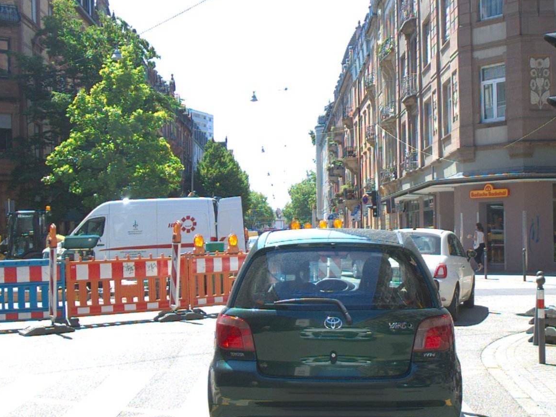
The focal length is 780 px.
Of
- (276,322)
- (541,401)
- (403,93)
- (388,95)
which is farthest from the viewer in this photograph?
(388,95)

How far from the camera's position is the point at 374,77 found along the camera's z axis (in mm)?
54386

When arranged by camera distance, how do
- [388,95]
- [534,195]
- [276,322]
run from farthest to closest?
[388,95] > [534,195] > [276,322]

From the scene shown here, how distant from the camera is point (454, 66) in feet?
97.2

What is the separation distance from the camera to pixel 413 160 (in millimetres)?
40171

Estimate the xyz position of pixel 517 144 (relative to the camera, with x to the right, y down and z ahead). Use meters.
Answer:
(8.37, -2.12, 27.11)

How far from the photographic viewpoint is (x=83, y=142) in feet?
109

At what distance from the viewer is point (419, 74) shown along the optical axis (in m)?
37.4

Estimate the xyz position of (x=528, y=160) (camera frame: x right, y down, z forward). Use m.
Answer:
(8.81, -1.59, 27.17)

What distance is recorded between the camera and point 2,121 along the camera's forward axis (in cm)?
3951

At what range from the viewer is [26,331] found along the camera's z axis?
12.6 m

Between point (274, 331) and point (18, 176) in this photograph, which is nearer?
point (274, 331)

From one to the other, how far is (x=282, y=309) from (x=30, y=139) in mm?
39449

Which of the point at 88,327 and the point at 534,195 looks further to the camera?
the point at 534,195

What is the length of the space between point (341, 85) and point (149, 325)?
6848 cm

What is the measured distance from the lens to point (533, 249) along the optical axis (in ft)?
88.4

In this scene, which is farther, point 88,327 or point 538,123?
point 538,123

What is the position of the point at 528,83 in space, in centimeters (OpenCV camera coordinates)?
(876, -417, 2717)

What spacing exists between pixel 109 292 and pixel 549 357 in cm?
1325

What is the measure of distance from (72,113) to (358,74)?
3548 centimetres

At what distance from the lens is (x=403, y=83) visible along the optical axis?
1546 inches

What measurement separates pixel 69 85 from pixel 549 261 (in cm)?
2590

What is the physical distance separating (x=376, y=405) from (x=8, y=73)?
39.5 meters
